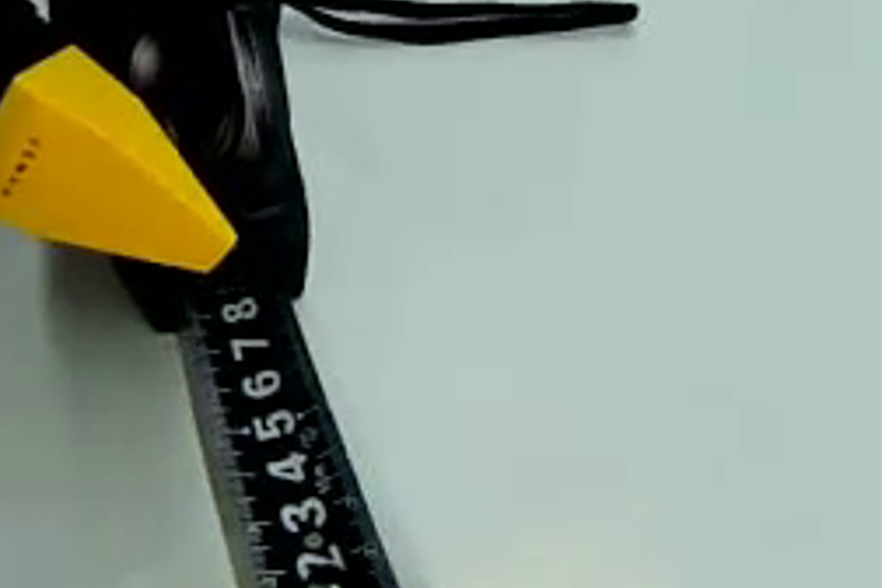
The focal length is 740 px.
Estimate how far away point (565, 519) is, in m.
0.134
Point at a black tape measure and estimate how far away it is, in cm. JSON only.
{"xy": [302, 533], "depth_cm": 12.1}
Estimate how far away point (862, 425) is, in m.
0.140
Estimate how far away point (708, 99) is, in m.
0.216
